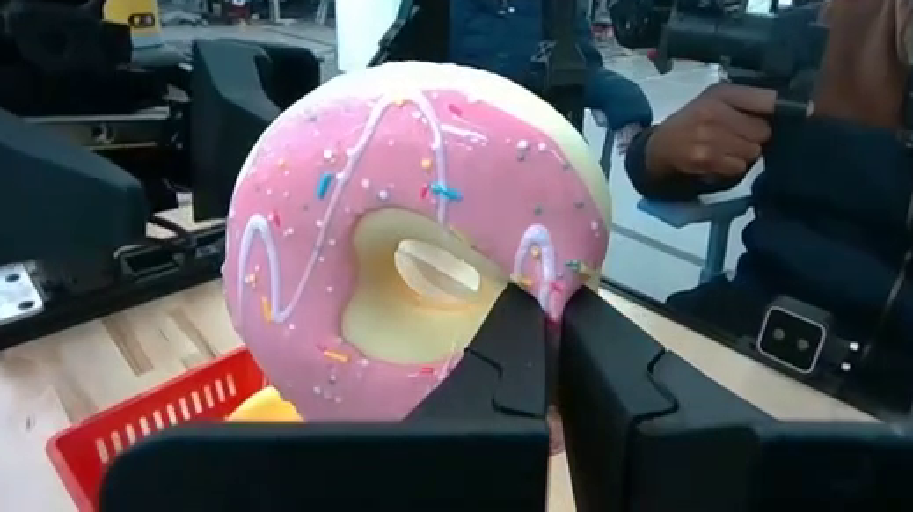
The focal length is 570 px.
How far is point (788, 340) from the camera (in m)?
0.436
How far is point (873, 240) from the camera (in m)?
0.660
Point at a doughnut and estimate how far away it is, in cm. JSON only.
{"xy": [419, 159], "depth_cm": 9.9}
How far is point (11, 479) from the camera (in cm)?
32.6
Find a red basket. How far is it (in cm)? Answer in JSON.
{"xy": [204, 394], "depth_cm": 33.4}
